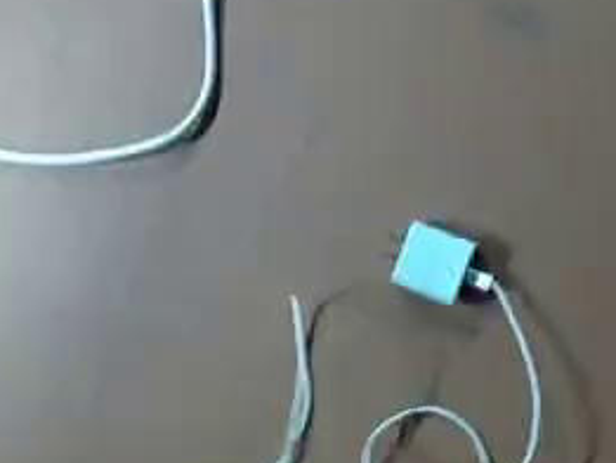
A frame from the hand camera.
Measured across, the teal phone charger comes to 4.4 cm.
